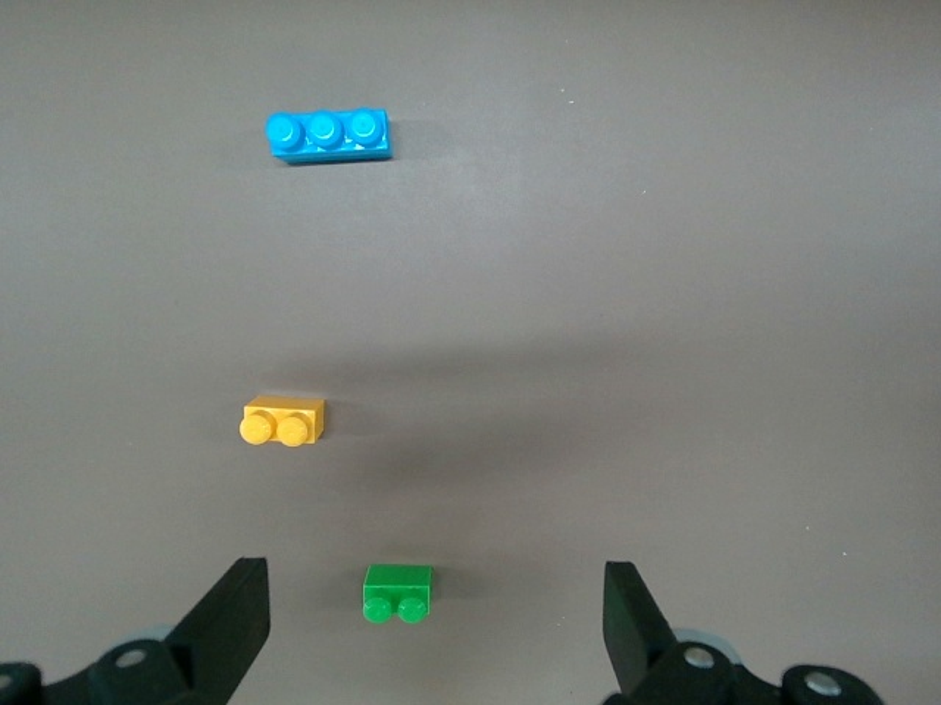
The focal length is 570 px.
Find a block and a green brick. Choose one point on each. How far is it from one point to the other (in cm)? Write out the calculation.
Block: pixel (325, 135), depth ~ 44.7 cm
Green brick: pixel (393, 588), depth ~ 53.6 cm
Offset across the image ~ 39.5 cm
Depth offset = 53.6 - 44.7 = 8.9 cm
Distance = sqrt(offset across the image**2 + depth offset**2) = sqrt(39.5**2 + 8.9**2) = 40.5 cm
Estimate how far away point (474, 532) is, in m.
0.57
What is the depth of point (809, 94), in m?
0.50
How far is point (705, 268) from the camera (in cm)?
52.8
